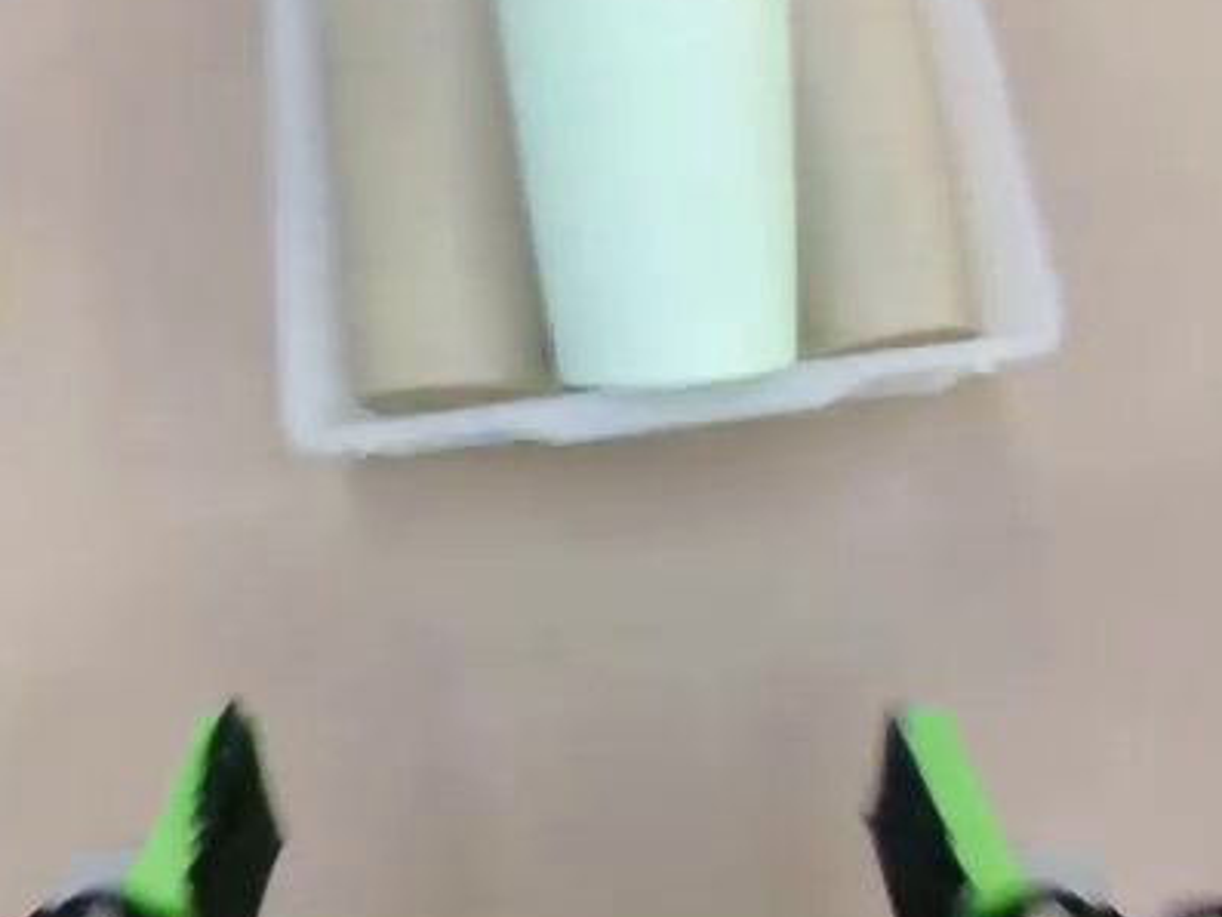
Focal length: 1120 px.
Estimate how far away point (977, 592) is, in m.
0.338
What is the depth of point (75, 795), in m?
0.332
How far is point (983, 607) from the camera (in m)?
0.337
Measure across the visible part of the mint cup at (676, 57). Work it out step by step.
Physical span ~ 7.0 cm
Opposite edges: (507, 76), (789, 45)
Span in the image = sqrt((789 - 507)**2 + (76 - 45)**2) = 284 px
